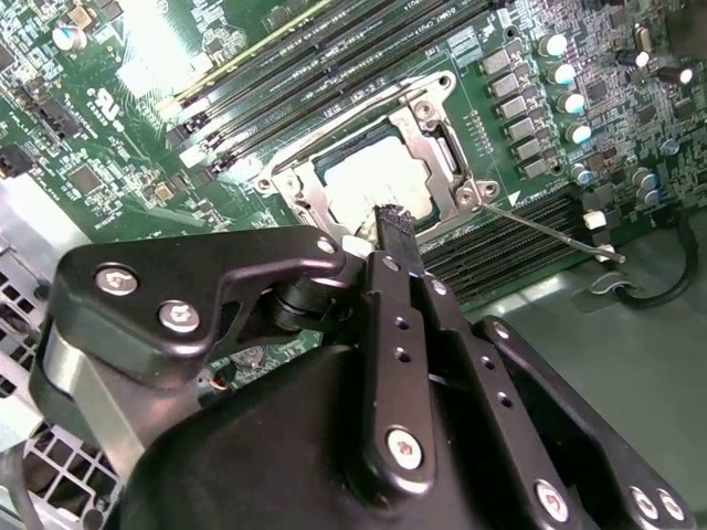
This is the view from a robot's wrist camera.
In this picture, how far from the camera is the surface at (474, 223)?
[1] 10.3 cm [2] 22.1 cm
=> [2] 22.1 cm
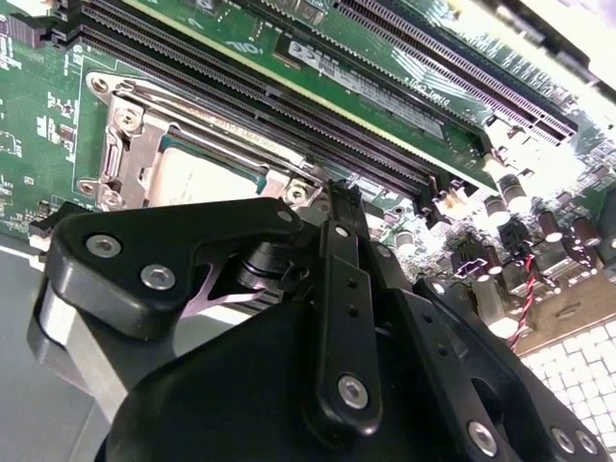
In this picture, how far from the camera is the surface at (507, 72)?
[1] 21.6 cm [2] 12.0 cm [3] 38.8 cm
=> [2] 12.0 cm
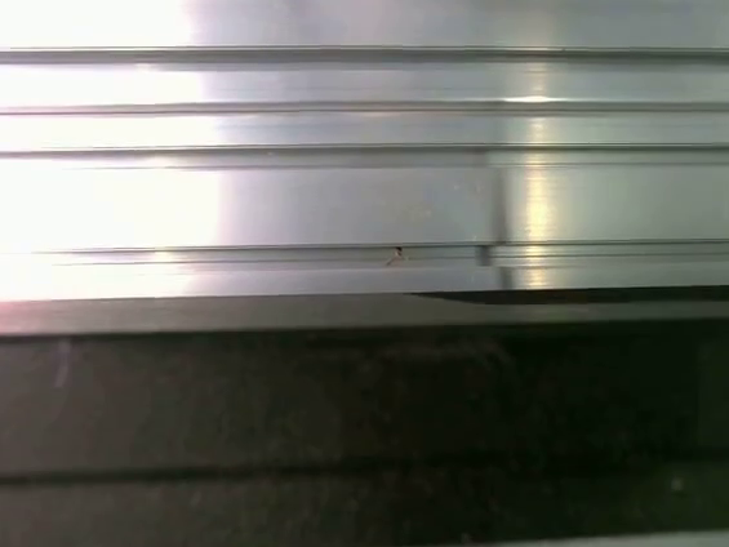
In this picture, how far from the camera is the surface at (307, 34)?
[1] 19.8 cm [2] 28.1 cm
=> [1] 19.8 cm
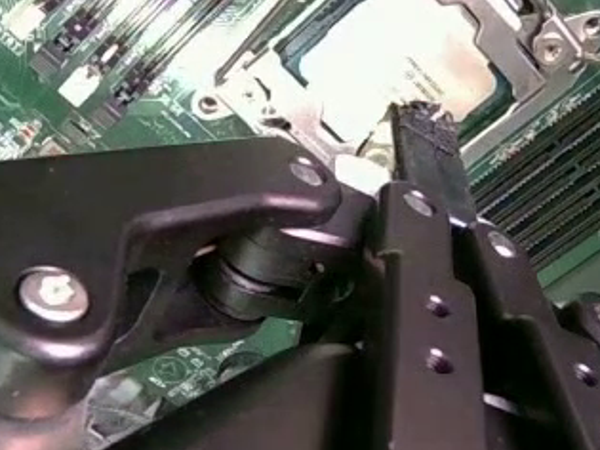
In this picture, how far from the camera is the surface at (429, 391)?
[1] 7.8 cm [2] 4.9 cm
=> [1] 7.8 cm
